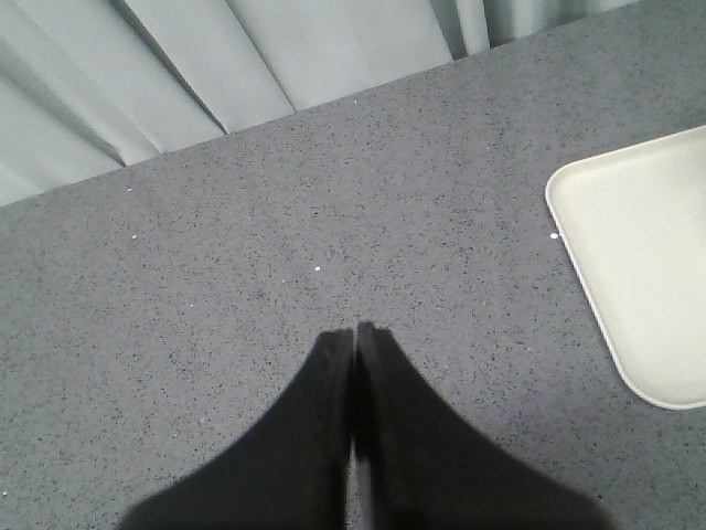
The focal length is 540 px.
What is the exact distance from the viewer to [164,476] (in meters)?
0.441

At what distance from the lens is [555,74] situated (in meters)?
0.554

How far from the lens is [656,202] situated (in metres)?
0.443

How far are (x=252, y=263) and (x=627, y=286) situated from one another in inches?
13.07

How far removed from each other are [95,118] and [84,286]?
19.0cm

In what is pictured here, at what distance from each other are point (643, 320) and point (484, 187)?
0.176m

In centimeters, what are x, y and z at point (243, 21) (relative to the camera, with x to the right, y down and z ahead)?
(-11.2, -22.2, 55.3)

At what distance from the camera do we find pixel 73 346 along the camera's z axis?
0.544m

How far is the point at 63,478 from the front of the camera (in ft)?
1.531

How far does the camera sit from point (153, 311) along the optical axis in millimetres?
539

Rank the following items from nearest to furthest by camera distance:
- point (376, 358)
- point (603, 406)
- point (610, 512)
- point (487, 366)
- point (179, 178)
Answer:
1. point (376, 358)
2. point (610, 512)
3. point (603, 406)
4. point (487, 366)
5. point (179, 178)

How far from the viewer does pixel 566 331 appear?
16.16 inches

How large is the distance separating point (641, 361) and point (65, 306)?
1.781ft

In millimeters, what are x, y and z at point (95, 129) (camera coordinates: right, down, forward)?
(-300, -128, 632)

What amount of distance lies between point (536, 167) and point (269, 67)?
12.01 inches

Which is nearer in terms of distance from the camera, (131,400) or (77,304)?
(131,400)

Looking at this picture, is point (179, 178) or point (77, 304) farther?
point (179, 178)

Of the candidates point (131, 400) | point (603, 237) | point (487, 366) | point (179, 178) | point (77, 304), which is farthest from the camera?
point (179, 178)

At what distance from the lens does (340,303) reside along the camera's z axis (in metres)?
0.481

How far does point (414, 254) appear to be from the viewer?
0.487m

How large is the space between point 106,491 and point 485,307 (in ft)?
1.134

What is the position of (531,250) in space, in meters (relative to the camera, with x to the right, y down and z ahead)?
(0.149, 0.008, 0.456)

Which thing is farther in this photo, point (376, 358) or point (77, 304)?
point (77, 304)
